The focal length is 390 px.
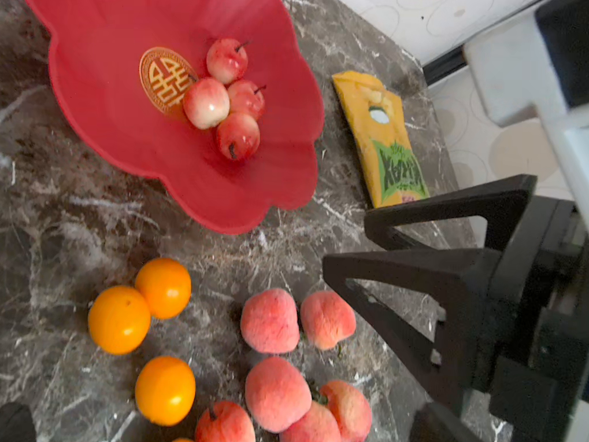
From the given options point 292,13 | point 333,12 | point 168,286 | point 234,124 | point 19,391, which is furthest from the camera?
point 333,12

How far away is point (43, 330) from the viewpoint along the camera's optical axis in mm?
182

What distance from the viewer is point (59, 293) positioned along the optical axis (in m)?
0.192

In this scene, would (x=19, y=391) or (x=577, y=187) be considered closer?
(x=577, y=187)

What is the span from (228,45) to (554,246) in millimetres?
257

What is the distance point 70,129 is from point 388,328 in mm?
208

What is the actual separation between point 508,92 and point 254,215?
15.5cm

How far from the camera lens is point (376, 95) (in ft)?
1.772

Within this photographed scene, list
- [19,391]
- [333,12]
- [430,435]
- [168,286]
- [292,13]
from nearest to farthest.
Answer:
[430,435], [19,391], [168,286], [292,13], [333,12]

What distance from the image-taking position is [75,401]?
18.6 cm

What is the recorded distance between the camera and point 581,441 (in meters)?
0.703

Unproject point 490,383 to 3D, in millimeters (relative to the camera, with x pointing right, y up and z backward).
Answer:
(68, -54, -158)

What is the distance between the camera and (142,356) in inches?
8.69

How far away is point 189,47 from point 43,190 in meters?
0.181

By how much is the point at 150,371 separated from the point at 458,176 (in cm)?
75.3

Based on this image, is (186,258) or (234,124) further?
(234,124)

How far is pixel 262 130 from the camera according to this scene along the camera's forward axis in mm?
341

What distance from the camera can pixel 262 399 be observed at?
25.0 cm

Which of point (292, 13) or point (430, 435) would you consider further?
point (292, 13)

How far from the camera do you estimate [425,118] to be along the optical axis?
0.737 m

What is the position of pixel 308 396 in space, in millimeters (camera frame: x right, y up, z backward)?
(6, -106, -262)

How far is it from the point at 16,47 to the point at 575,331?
0.286 m

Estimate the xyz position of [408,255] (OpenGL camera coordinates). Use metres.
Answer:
(0.045, -0.013, -0.174)
